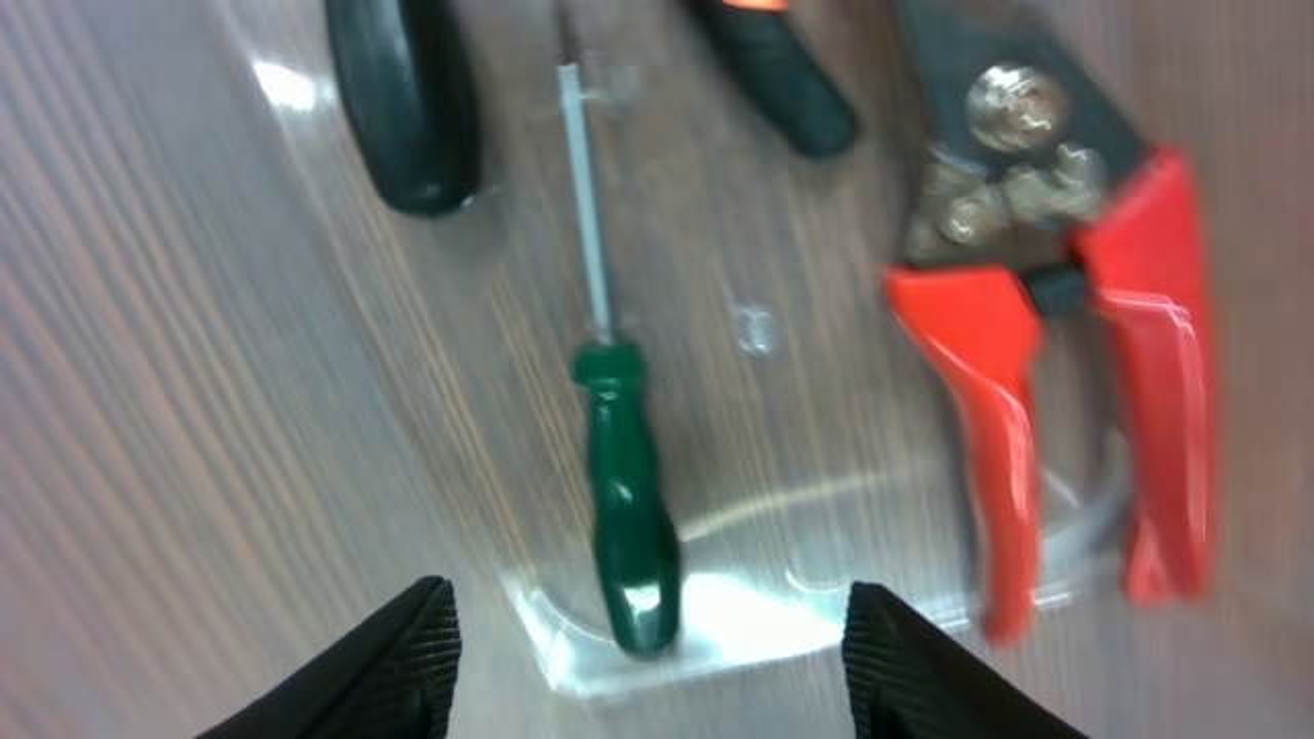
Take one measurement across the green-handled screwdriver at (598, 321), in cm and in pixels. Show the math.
Physical size ≈ 12.0 cm
Edges: (558, 80), (654, 655)
Size in the image = √((654 - 558)² + (655 - 80)²) = 583 px
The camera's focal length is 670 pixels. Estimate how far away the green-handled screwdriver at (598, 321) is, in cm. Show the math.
Distance from the camera = focal length · physical size / size in the image = 670 · 12.0 / 583 = 13.8 cm
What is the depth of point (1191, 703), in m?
0.175
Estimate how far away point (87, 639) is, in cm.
17.9
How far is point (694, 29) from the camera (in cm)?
12.5
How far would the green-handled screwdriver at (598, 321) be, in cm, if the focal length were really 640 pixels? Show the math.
Distance from the camera = focal length · physical size / size in the image = 640 · 12.0 / 583 = 13.2 cm
